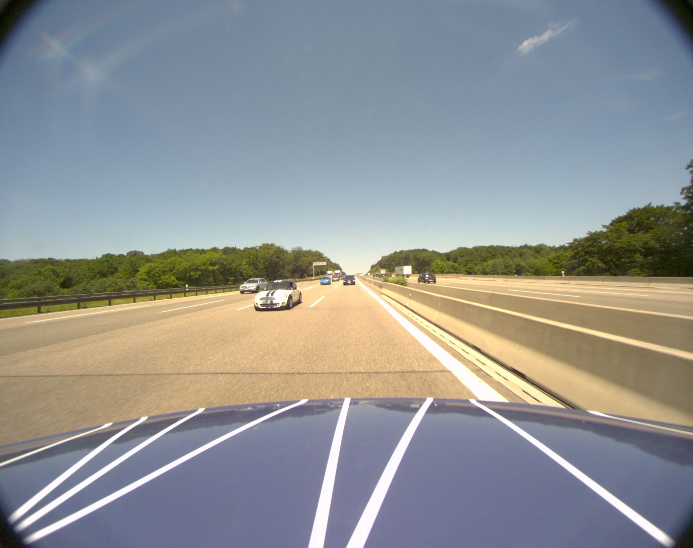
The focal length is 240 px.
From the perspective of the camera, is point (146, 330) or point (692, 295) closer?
point (146, 330)

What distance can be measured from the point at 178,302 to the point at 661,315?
25.1 meters

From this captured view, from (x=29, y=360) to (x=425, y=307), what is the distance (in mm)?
10085

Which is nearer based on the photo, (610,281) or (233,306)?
(233,306)

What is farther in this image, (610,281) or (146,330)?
(610,281)

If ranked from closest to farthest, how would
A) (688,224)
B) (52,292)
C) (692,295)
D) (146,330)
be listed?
1. (146,330)
2. (692,295)
3. (688,224)
4. (52,292)

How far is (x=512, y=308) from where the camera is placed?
20.9 ft

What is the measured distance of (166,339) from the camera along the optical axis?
6.81 meters

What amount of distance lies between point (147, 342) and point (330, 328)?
4970mm

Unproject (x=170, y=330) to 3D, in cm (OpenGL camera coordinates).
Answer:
(-590, -177, -810)

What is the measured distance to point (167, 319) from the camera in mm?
10509

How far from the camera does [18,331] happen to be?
8.74 metres

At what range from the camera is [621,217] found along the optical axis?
51.2 m

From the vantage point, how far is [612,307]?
9887mm

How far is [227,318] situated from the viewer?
401 inches

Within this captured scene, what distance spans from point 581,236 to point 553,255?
107 feet

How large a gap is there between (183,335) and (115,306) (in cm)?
1503

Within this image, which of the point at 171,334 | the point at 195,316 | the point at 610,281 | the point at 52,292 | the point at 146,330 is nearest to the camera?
the point at 171,334

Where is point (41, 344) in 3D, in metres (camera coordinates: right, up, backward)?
(-8.55, -1.89, -6.78)

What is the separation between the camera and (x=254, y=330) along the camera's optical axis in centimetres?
758

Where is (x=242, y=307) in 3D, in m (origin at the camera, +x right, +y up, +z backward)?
(-5.95, -1.74, -13.71)

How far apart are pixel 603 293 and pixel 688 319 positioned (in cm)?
923

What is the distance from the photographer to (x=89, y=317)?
11.9 metres
